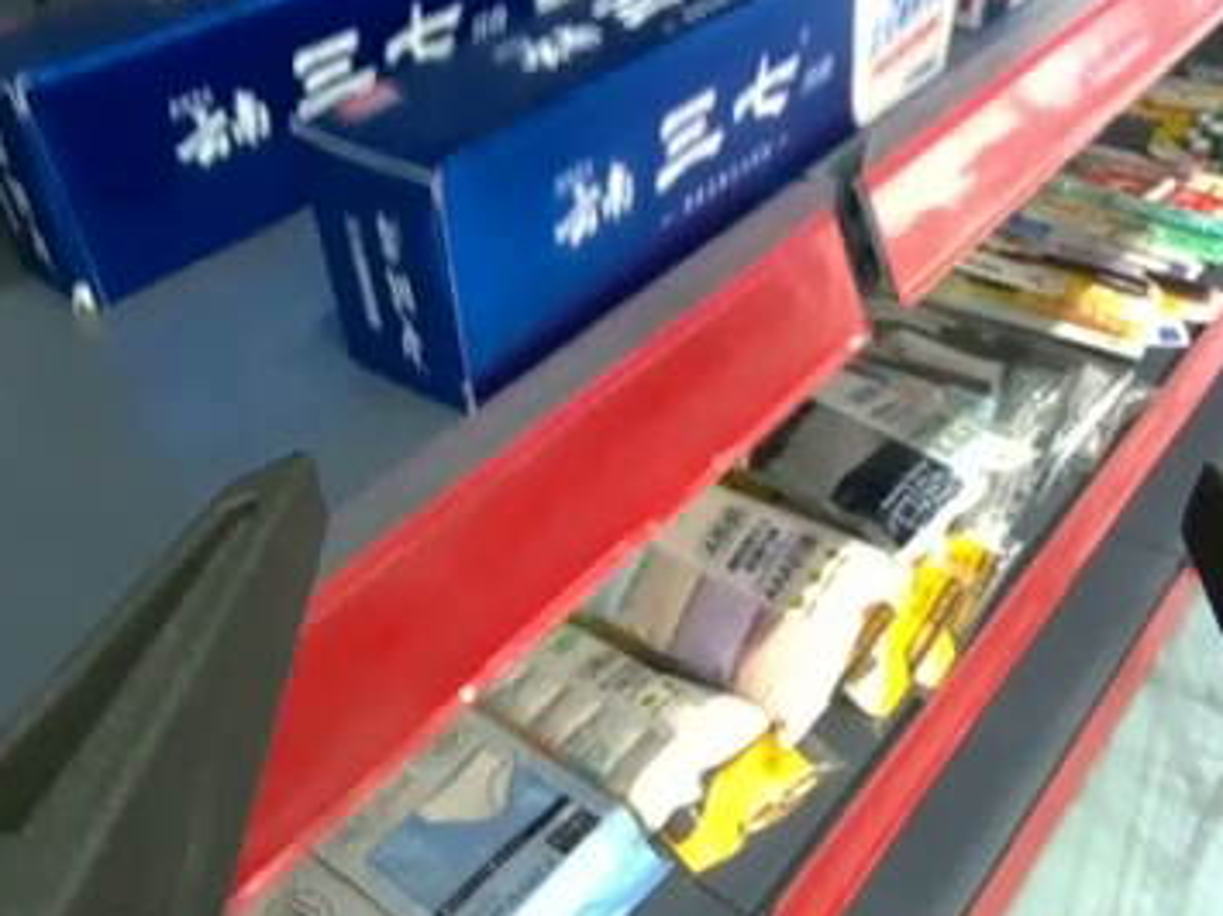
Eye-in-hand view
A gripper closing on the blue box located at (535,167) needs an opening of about 6.1 centimetres.
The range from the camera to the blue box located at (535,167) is 23.2 centimetres.
